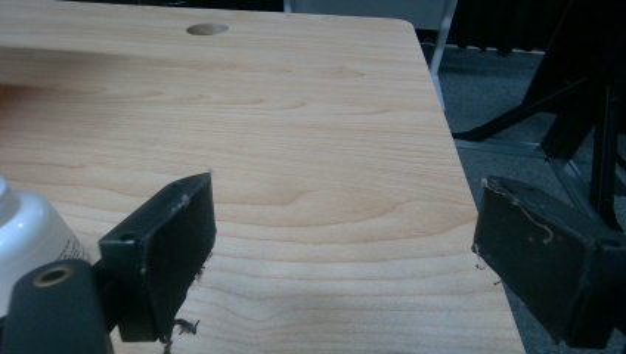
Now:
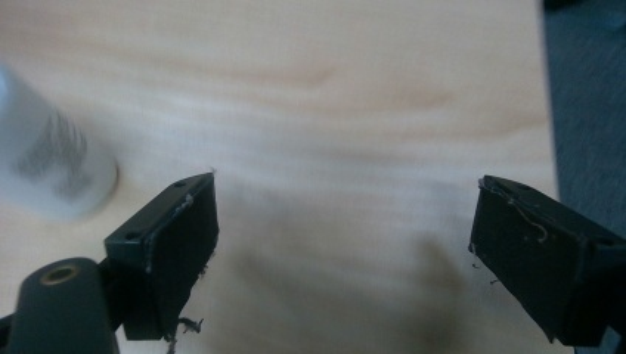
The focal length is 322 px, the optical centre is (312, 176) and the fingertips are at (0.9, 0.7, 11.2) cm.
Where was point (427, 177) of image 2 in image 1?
[389, 271]
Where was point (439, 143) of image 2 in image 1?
[395, 242]
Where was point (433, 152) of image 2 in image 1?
[391, 250]
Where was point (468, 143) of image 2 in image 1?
[419, 240]
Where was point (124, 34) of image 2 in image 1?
[127, 175]
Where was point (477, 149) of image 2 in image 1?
[427, 245]
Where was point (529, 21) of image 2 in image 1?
[447, 146]
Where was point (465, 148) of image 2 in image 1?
[417, 244]
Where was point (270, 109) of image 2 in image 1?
[252, 226]
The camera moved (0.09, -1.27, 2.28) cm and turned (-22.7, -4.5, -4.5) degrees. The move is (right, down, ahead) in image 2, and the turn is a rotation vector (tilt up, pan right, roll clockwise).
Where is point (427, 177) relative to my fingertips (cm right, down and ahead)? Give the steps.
In image 1: (389, 271)
Lens distortion: small
Without the rotation = (389, 271) rotated by (22.7, 4.5, 4.5) degrees = (410, 148)
Shift in y = 148 − 177 = -29 px
Pixels from centre = 148 − 176 = -28 px
Depth = (focal length × move down − pixels from centre × move ahead) / shift = (322 × (-1.27) − (-28) × 2.28) / (-29) = (-408.94 − (-63.84)) / (-29) = -345.1 / (-29) = 11.9 cm
Right of the camera = (x − centre x) × depth / focal length = (427 − 312) × 11.9 / 322 = 4.2 cm
Down from the camera = (y − centre y) × depth / focal length = (177 − 176) × 11.9 / 322 = 0.0 cm
From the fingertips = (right, down, depth) − fingertips = (4.2, 0.0, 11.9) − (0.9, 0.7, 11.2) = (3.3, -0.7, 0.7) cm
Between the fingers? maybe
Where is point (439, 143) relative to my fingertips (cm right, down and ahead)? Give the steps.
In image 1: (395, 242)
Lens distortion: small
Without the rotation = (395, 242) rotated by (22.7, 4.5, 4.5) degrees = (422, 120)
Shift in y = 120 − 143 = -23 px
Pixels from centre = 120 − 176 = -56 px
Depth = (focal length × move down − pixels from centre × move ahead) / shift = (322 × (-1.27) − (-56) × 2.28) / (-23) = (-408.94 − (-127.68)) / (-23) = -281.26 / (-23) = 12.2 cm
Right of the camera = (x − centre x) × depth / focal length = (439 − 312) × 12.2 / 322 = 4.8 cm
Down from the camera = (y − centre y) × depth / focal length = (143 − 176) × 12.2 / 322 = -1.3 cm
From the fingertips = (right, down, depth) − fingertips = (4.8, -1.3, 12.2) − (0.9, 0.7, 11.2) = (3.9, -2.0, 1.0) cm
Between the fingers? maybe
